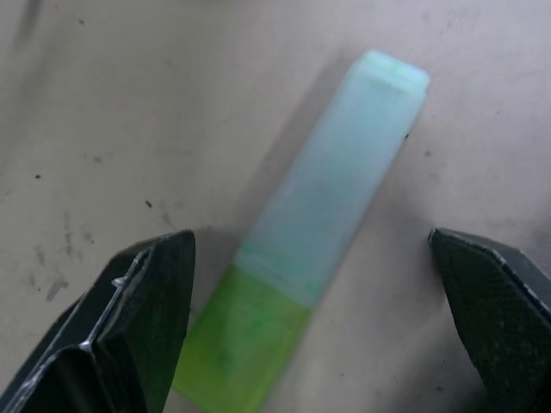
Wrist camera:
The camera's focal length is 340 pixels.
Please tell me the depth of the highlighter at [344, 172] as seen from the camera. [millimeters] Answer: The depth is 99 millimeters.
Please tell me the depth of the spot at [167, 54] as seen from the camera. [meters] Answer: Looks like 0.117 meters.
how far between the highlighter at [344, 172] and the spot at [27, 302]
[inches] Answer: roughly 4.0 inches
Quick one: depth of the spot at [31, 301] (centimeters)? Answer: Its depth is about 9.9 centimeters.
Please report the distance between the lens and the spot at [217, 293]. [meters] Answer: It's roughly 0.092 meters from the lens.
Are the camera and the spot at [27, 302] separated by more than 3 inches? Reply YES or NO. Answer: YES.
